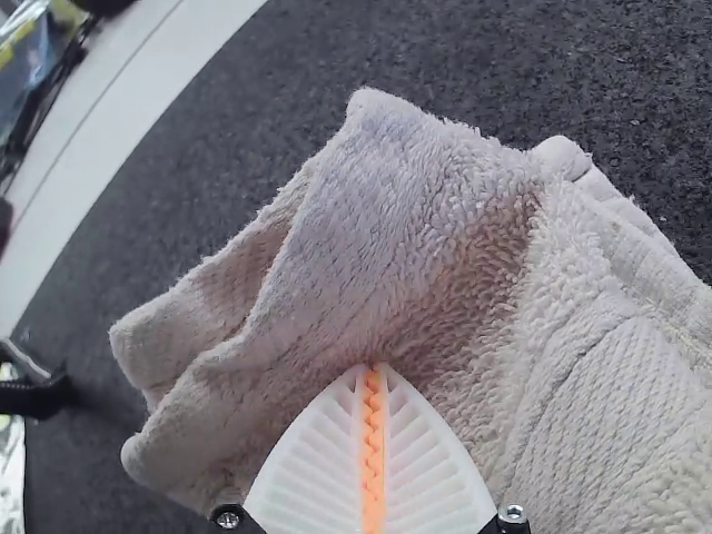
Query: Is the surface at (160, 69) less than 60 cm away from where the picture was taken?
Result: Yep.
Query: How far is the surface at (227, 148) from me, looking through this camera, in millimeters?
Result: 240
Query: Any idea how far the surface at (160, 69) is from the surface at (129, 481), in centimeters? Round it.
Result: 30
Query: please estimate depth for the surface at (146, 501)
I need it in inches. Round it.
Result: 7
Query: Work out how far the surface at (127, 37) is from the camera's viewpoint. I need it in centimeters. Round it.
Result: 57
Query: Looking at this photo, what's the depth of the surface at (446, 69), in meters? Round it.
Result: 0.17
